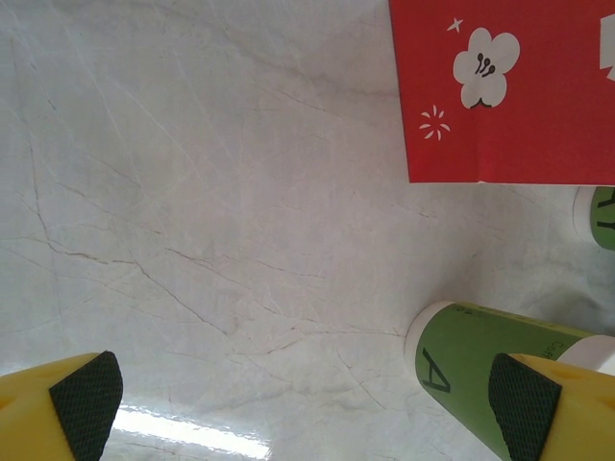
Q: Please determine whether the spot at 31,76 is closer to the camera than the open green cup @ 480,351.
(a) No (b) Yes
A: b
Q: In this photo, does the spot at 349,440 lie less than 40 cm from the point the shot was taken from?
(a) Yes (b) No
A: a
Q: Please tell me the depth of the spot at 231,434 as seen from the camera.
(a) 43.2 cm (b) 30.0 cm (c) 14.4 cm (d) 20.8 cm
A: d
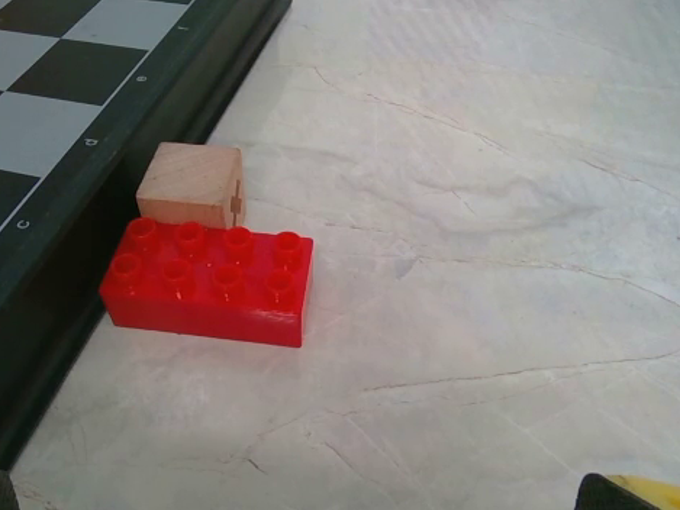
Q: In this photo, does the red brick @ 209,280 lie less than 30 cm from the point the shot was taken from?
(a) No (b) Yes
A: b
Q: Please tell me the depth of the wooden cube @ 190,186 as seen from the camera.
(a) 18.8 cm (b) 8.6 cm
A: a
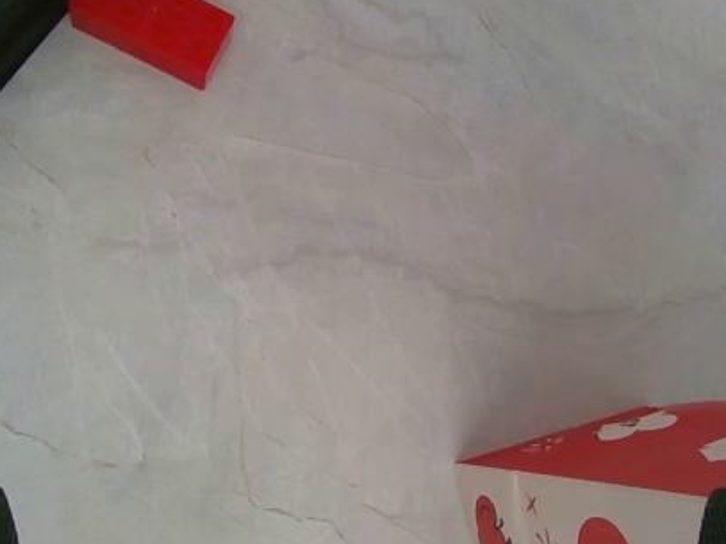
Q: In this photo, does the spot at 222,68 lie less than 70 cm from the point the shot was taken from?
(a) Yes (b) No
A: a
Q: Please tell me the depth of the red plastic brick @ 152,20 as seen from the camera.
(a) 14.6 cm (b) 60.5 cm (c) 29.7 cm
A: c
